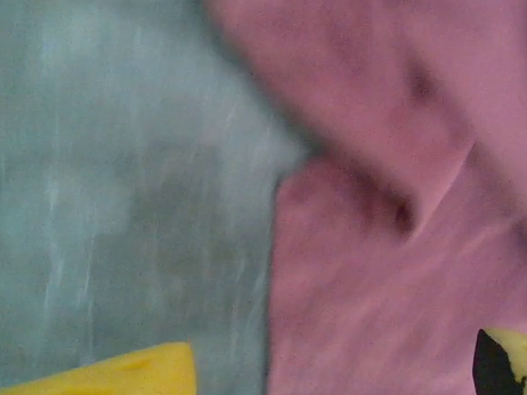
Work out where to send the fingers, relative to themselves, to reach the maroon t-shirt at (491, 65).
2.5 inches to the right; 1.5 inches up; 4.5 inches forward
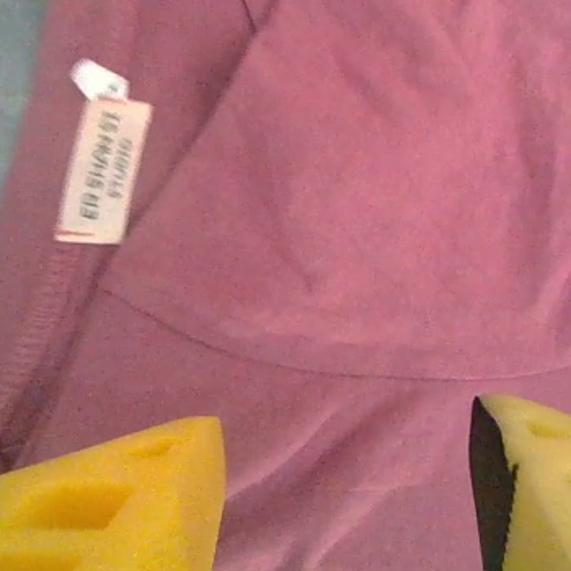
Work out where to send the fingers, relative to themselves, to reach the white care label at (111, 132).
2.5 inches to the left; 0.4 inches up; 3.7 inches forward
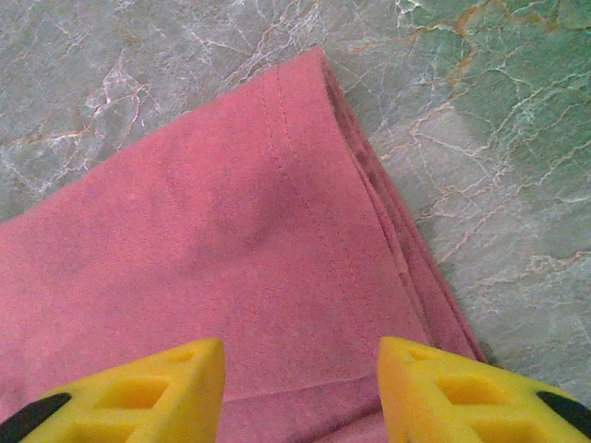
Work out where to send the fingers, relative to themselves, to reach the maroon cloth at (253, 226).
0.6 inches to the left; 0.6 inches up; 1.8 inches forward
